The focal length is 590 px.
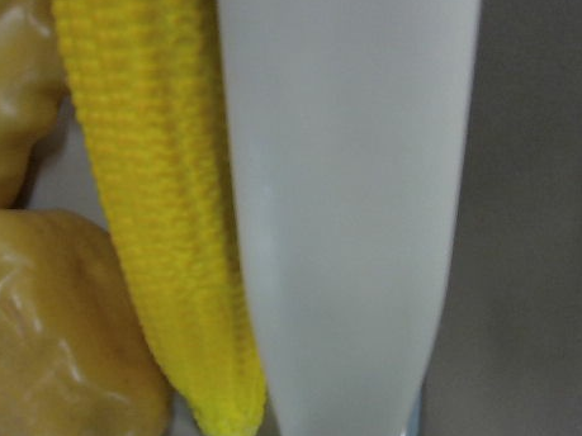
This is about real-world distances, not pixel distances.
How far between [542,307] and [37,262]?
0.14 meters

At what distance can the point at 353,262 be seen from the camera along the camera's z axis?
10.8 centimetres

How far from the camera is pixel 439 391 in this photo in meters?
0.18

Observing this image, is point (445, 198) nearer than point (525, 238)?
Yes

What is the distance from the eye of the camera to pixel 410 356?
116 mm

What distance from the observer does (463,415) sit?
18.4 cm

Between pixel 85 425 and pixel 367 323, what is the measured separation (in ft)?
0.29

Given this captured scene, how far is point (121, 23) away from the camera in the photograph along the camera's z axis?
11.2 centimetres

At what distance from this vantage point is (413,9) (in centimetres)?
9.3

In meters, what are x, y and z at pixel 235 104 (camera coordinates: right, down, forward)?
(-0.010, -0.020, 0.105)

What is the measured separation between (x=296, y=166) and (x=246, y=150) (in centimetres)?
1.0

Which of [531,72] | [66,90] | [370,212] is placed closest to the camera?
[370,212]

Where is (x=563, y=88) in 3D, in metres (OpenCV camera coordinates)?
(0.071, -0.034, 0.154)

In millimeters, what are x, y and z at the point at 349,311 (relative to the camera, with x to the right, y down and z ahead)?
(11, 18, 112)

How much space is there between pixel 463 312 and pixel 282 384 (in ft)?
0.25

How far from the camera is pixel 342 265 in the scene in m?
0.11

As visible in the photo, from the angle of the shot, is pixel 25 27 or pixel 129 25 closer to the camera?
pixel 129 25

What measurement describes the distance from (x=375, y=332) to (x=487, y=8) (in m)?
0.09

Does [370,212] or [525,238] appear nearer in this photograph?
[370,212]

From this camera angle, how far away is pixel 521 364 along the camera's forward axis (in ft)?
0.57

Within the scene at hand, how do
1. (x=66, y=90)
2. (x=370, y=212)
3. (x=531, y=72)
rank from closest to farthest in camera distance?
(x=370, y=212), (x=531, y=72), (x=66, y=90)

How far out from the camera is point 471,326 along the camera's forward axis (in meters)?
0.18
